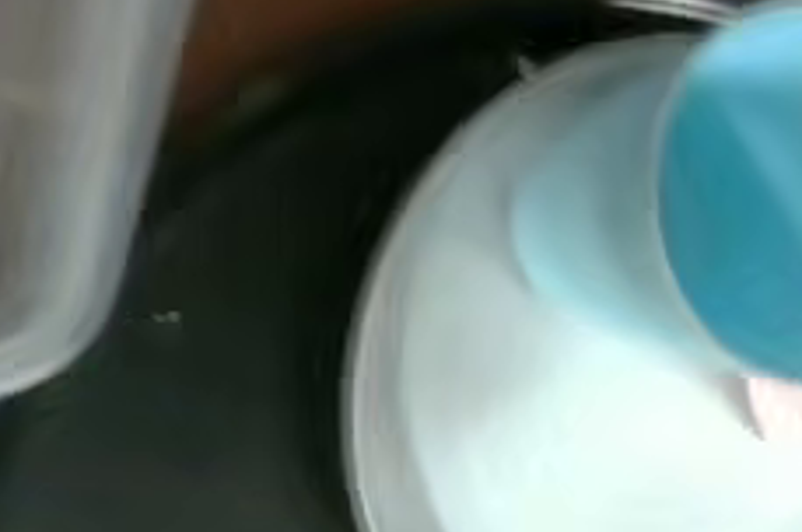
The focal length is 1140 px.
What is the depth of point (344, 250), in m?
0.291
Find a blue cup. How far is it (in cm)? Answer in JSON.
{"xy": [744, 208], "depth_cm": 25.4}
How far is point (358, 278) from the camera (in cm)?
29.2
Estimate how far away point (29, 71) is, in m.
0.264
